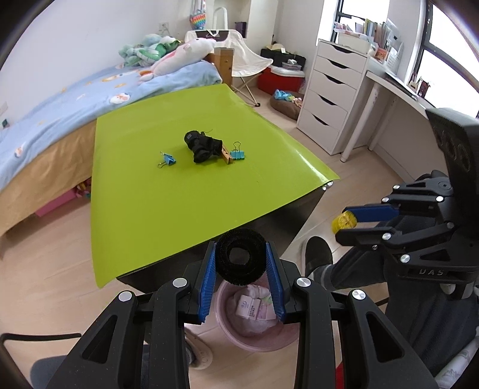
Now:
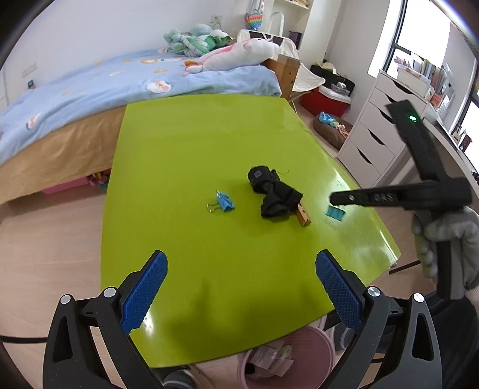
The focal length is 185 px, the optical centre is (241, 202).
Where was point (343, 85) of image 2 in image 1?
[294, 61]
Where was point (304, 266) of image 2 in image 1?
[229, 188]
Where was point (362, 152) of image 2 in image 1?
[317, 116]
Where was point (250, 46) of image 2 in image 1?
[189, 47]
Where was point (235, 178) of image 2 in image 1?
[178, 145]
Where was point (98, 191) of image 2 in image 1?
[85, 201]
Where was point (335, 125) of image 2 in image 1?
[290, 99]
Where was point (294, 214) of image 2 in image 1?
[221, 158]
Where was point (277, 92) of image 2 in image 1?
[217, 80]
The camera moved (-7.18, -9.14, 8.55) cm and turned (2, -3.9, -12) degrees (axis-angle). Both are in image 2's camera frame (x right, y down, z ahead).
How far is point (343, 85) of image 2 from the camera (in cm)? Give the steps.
Same point in image 1: (294, 61)
Lens distortion: too large to triangulate
Depth ≈ 120.6 cm
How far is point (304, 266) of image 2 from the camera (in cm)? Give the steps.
Same point in image 1: (229, 188)
Lens distortion: too large to triangulate
Depth ≈ 20.6 cm
